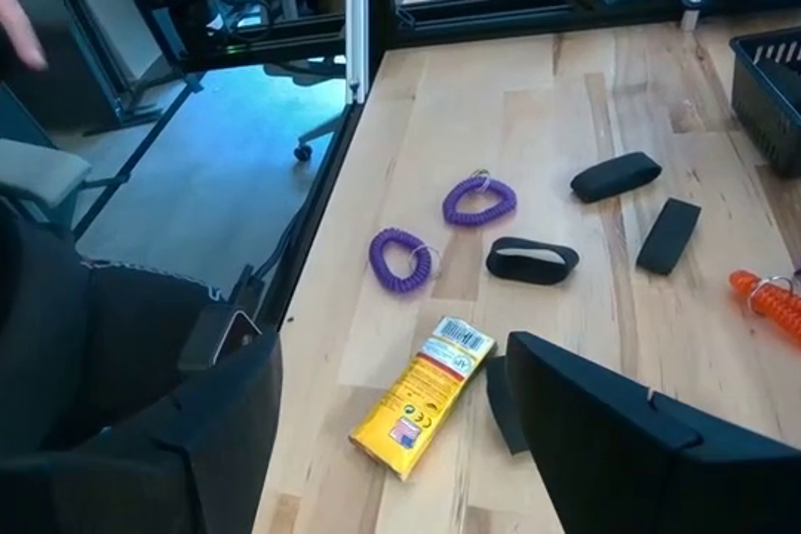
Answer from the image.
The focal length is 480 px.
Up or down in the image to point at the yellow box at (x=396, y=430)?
Down from the camera's view.
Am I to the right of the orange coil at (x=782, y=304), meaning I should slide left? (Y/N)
N.
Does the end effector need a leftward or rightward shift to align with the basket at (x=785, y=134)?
It's right for the basket at (x=785, y=134).
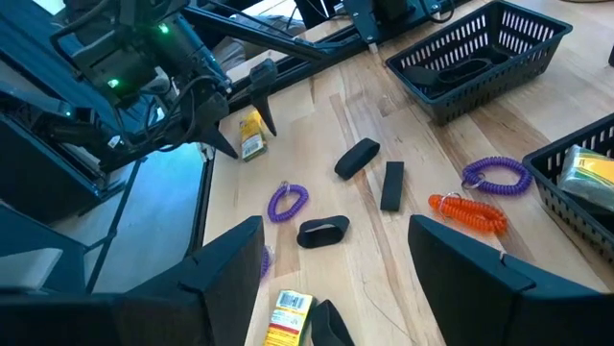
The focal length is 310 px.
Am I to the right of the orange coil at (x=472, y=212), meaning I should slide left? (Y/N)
N.
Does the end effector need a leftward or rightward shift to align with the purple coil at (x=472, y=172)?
It's right for the purple coil at (x=472, y=172).
